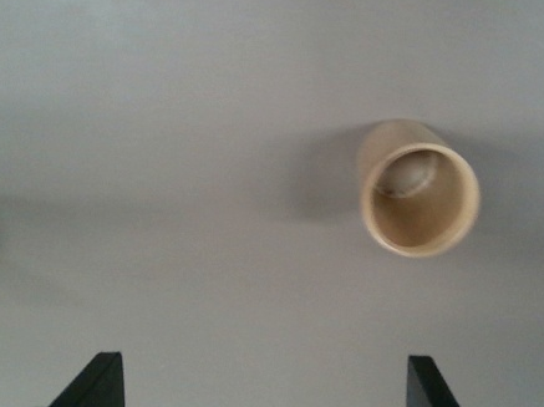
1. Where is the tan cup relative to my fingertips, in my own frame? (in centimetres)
right by 12.1 centimeters, then up by 2.9 centimeters, then forward by 28.5 centimeters
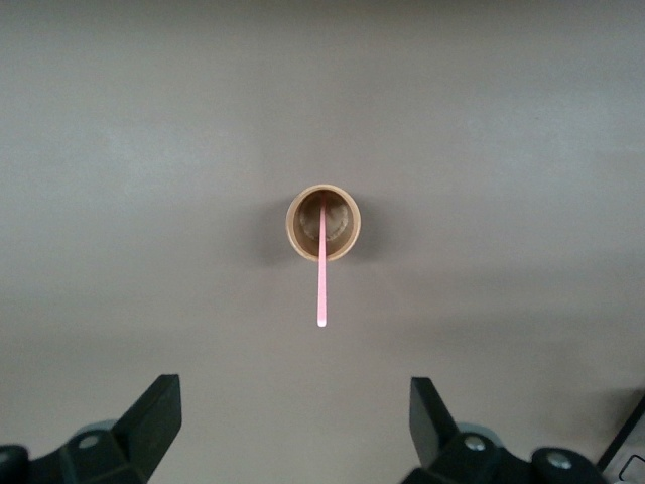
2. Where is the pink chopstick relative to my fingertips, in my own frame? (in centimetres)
right by 1.2 centimeters, then up by 1.1 centimeters, then forward by 25.3 centimeters
